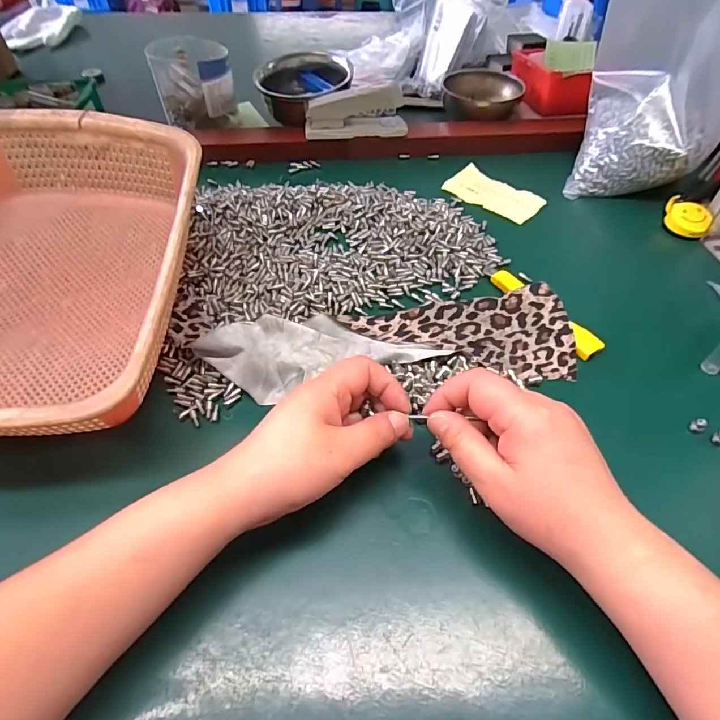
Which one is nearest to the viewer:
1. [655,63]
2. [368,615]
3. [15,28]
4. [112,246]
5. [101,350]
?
[368,615]

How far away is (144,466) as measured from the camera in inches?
12.68

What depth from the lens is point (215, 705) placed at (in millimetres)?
224

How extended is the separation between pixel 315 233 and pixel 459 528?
1.057ft

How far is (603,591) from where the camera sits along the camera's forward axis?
0.214m

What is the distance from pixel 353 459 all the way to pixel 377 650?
0.333ft

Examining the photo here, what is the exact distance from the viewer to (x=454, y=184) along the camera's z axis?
20.91 inches

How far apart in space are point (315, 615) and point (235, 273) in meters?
0.296

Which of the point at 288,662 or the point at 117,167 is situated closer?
the point at 288,662

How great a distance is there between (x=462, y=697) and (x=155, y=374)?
288mm

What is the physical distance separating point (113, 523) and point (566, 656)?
0.243 metres

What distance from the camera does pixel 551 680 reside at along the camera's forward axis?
9.12 inches

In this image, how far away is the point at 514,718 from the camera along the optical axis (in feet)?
0.731

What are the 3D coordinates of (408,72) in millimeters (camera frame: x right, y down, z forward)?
(75, -448, 699)

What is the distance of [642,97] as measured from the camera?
475mm

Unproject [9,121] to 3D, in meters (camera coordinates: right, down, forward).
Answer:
(-0.296, -0.201, 0.379)

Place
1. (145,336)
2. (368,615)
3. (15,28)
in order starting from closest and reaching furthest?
1. (368,615)
2. (145,336)
3. (15,28)

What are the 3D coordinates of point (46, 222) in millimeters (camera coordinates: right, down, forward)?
(-284, -125, 406)

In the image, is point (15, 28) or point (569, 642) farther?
point (15, 28)

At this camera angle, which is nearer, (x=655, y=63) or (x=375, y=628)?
(x=375, y=628)

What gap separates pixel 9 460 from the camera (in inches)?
11.82

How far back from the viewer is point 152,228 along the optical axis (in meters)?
0.424

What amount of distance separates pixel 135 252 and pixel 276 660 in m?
0.352
